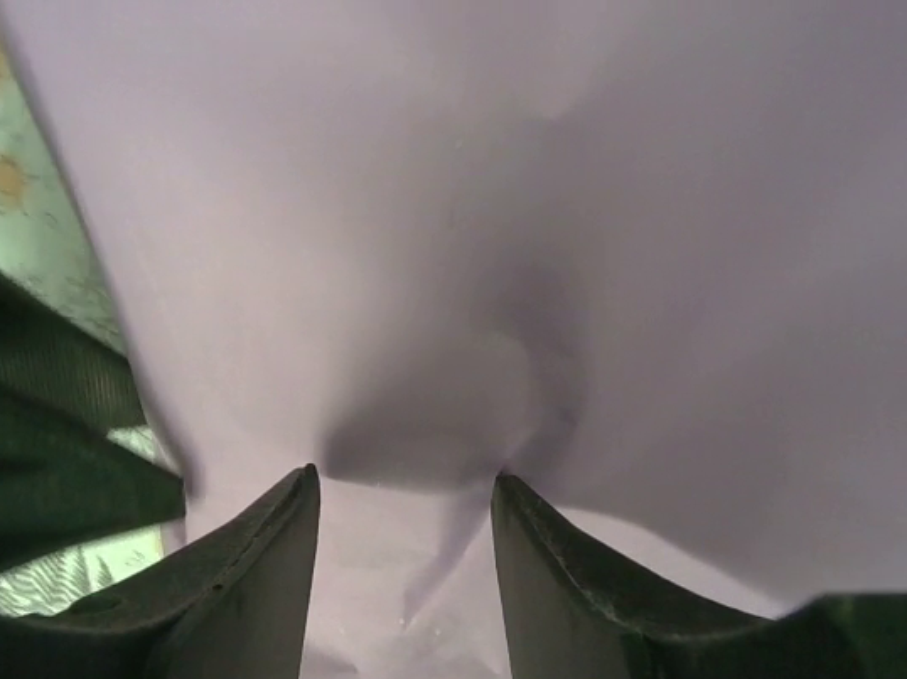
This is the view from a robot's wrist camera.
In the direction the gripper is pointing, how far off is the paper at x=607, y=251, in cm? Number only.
2.6
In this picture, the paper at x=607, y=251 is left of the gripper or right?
right
